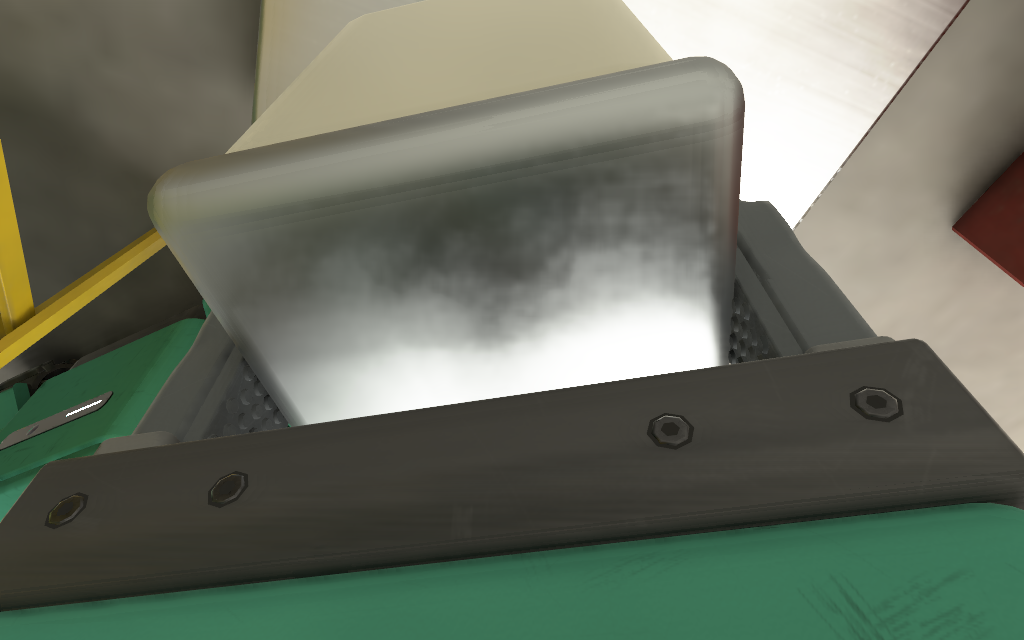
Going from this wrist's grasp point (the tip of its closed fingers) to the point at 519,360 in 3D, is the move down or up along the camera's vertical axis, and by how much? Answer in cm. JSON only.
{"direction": "down", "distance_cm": 3.4}

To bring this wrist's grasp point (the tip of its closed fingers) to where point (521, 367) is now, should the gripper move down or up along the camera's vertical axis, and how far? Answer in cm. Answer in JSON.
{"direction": "down", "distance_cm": 3.5}

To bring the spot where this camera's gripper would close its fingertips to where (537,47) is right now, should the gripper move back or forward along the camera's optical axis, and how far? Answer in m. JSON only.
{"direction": "back", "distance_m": 0.046}

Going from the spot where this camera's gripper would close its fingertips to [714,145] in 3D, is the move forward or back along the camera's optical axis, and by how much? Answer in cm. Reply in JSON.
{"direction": "back", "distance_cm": 7.2}

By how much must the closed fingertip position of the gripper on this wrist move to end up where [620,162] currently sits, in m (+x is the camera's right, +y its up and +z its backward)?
(0.020, -0.004, 0.070)

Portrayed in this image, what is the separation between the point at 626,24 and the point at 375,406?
3.48 inches

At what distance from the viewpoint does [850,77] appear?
1.343 feet

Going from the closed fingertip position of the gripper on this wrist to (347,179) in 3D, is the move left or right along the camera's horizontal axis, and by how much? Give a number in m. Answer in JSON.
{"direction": "left", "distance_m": 0.019}

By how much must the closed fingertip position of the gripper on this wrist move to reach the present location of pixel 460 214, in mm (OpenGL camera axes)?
(-3, -10, 65)

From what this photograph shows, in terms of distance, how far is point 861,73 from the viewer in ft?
1.338

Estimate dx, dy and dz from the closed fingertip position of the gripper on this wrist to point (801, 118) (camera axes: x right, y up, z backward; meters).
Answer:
(0.224, 0.126, -0.277)

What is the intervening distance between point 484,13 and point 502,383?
3.62 inches

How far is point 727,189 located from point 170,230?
0.277 ft

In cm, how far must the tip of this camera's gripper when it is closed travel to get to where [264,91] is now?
34.1

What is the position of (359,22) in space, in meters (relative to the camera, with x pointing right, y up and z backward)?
(-0.044, 0.086, -0.163)

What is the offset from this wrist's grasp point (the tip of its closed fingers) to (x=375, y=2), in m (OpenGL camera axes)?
(-0.085, 0.184, -0.224)

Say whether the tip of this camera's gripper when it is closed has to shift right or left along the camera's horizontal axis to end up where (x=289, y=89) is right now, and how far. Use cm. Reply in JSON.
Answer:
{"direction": "left", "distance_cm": 4.2}

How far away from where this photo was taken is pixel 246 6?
0.445 meters

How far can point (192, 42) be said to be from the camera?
461mm

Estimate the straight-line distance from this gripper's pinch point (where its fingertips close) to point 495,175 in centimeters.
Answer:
6.9
